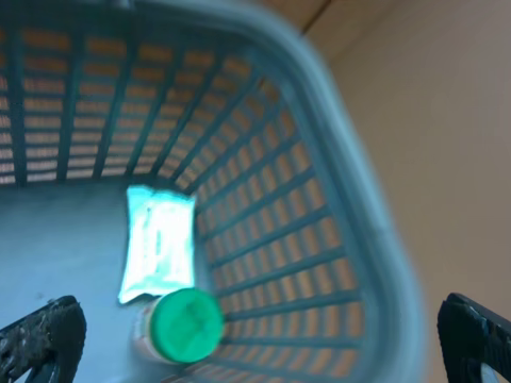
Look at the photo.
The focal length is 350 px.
<question>how much the gripper must go left-right, up-down and front-back for touching the green-capped bottle? (in millimetres)</question>
<answer>left by 74 millimeters, down by 182 millimeters, forward by 164 millimeters</answer>
<question>How far apart sideways are the gripper tips and the teal packet, and in what direction? (in millimetres)</question>
<answer>left by 119 millimeters</answer>
<question>Give the distance from the end effector fingertips to the basket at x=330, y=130. (in millimetres)</question>
<answer>about 209 millimeters</answer>
<question>How far ahead of the fingertips, along the approach axis, is the teal packet? (in millimetres)</question>
<answer>about 255 millimeters</answer>
